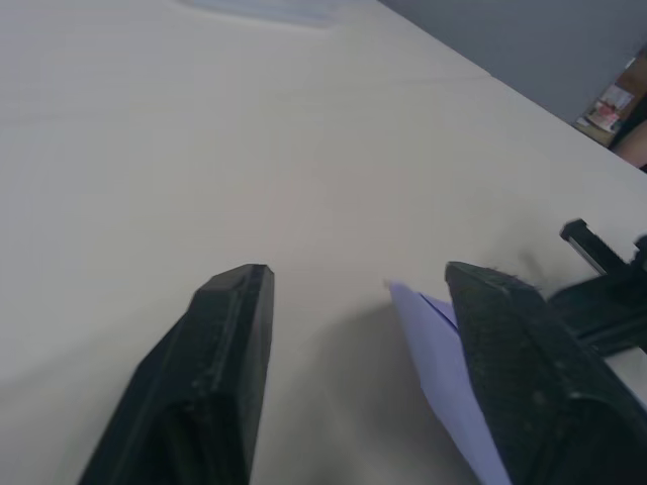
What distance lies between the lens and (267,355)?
87 mm

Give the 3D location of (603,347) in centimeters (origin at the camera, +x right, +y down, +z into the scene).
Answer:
(11.0, 4.2, 15.5)

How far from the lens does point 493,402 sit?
0.070m

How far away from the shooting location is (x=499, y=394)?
0.224 ft

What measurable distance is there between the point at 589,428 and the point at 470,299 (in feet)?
0.109

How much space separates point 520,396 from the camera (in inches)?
2.46

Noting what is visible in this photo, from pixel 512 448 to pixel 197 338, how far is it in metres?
0.054

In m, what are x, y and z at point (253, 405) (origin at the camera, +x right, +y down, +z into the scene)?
(-0.012, 0.028, 0.067)

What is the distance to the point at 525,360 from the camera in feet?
0.203

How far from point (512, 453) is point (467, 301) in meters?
0.031

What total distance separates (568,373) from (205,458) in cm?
5.4

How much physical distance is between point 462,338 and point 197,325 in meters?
0.058

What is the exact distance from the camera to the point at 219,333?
62 mm

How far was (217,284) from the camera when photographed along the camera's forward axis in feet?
0.247

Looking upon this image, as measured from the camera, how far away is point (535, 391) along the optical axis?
5.9 centimetres

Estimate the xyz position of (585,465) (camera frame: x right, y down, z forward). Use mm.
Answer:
(38, 32, 56)

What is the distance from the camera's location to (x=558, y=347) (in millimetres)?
60
